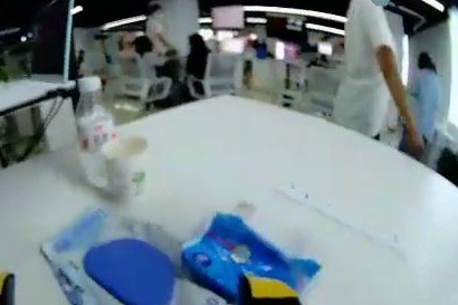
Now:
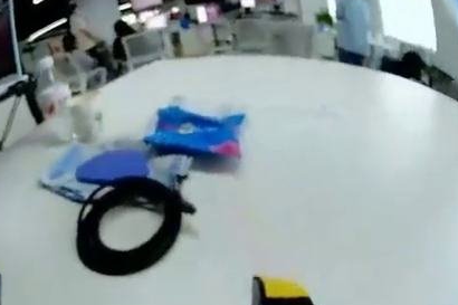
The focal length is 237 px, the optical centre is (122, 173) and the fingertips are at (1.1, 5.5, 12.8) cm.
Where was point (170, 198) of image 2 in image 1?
out of view
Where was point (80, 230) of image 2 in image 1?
out of view
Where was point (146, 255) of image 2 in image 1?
out of view
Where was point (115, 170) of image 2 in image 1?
[131, 277]
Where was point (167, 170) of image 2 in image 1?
out of view
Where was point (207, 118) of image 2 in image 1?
[271, 247]
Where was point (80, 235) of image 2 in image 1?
out of view
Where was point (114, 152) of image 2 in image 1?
[140, 244]
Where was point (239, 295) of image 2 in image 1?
out of view
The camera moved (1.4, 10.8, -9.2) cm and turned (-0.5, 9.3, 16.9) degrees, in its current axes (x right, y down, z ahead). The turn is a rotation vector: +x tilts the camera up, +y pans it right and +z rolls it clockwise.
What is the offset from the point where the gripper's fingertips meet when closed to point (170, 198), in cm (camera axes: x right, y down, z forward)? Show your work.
In image 1: out of view, so can't triangulate
Depth by eye: about 22.8 cm
Right of the camera = (x - centre x) * depth / focal length = (170 - 122) * 22.8 / 237 = 4.6 cm
Down from the camera = (y - centre y) * depth / focal length = (198 - 173) * 22.8 / 237 = 2.4 cm
Offset = (right, down, depth) - fingertips = (4.6, 2.4, 22.8) - (1.1, 5.5, 12.8) = (3.5, -3.1, 10.0) cm
Between the fingers? no
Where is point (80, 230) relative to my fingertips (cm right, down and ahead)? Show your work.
In image 1: out of view, so can't triangulate
Depth by eye: about 23.7 cm
Right of the camera: about -4.3 cm
Down from the camera: about 5.9 cm
Offset = (right, down, depth) - fingertips = (-4.3, 5.9, 23.7) - (1.1, 5.5, 12.8) = (-5.4, 0.4, 10.9) cm
Between the fingers? no
